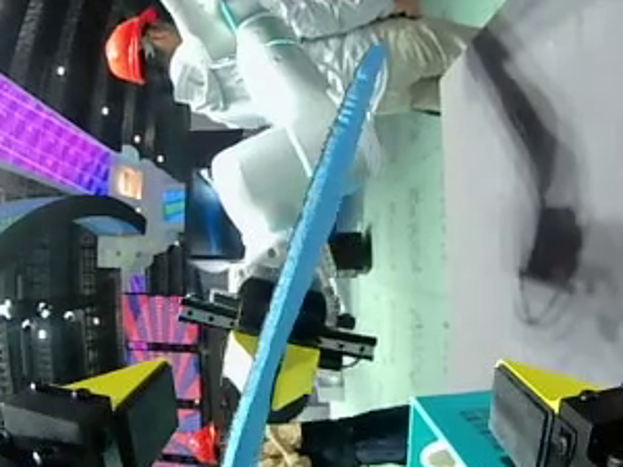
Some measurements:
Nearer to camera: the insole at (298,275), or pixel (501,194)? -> the insole at (298,275)
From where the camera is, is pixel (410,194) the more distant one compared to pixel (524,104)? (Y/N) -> Y
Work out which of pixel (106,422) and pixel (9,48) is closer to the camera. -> pixel (106,422)
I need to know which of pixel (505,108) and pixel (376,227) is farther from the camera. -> pixel (376,227)
